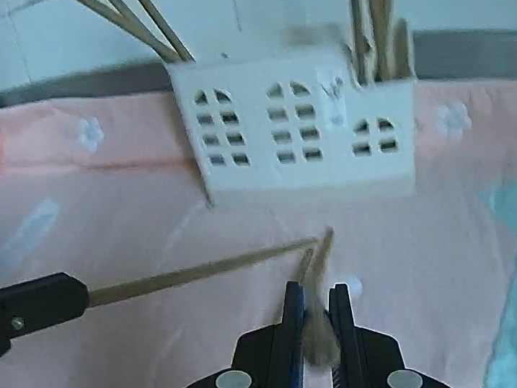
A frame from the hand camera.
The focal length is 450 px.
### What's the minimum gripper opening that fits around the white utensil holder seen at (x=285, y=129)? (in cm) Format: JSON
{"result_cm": 18.9}

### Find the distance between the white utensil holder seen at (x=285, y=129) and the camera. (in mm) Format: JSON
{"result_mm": 352}

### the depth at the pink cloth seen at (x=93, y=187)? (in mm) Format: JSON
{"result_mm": 477}

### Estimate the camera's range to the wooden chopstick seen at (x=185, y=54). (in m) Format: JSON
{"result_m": 0.329}

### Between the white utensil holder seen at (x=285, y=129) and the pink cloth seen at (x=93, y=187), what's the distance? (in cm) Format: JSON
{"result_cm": 26.9}

